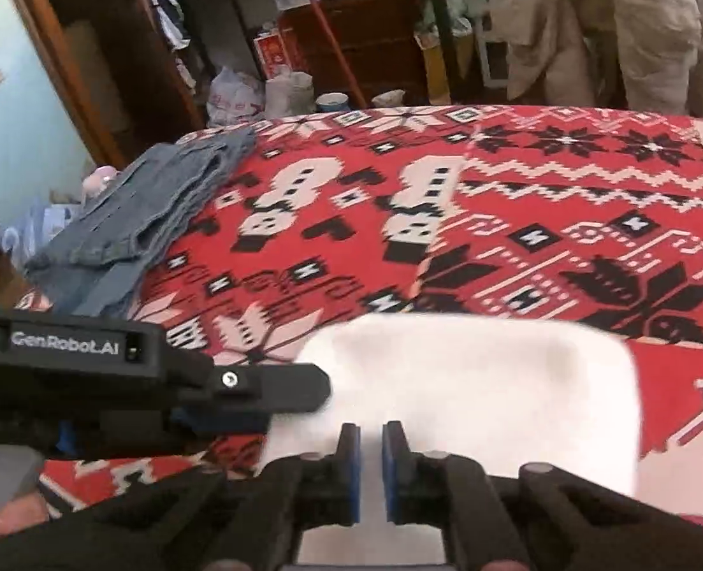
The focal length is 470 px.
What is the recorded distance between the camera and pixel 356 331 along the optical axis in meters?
0.202

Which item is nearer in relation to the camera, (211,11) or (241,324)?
(241,324)

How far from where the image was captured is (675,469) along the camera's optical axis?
0.161 m

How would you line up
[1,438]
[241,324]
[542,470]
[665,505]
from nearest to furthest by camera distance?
[542,470], [1,438], [665,505], [241,324]

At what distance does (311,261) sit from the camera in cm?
33.6

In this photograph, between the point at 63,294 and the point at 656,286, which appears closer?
the point at 656,286

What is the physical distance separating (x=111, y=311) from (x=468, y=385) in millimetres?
284

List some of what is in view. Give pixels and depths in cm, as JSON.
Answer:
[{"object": "red patterned blanket", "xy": [577, 232], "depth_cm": 29.0}, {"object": "folded cream-white garment", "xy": [482, 384], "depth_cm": 16.4}]

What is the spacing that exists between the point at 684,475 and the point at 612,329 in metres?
0.091

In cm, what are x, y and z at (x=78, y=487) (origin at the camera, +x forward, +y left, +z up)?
(23.5, 16.9, -12.0)

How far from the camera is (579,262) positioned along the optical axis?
0.269 metres

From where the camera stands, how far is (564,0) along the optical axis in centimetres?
83.2

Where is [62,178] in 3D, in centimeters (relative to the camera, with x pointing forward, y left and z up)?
(152.5, 109.6, 42.3)

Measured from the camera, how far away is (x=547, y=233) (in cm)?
29.6

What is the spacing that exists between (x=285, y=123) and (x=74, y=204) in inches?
49.49

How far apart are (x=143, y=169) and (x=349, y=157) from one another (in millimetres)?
247

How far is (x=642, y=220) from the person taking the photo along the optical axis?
28.1cm

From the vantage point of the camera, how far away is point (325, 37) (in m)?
1.639
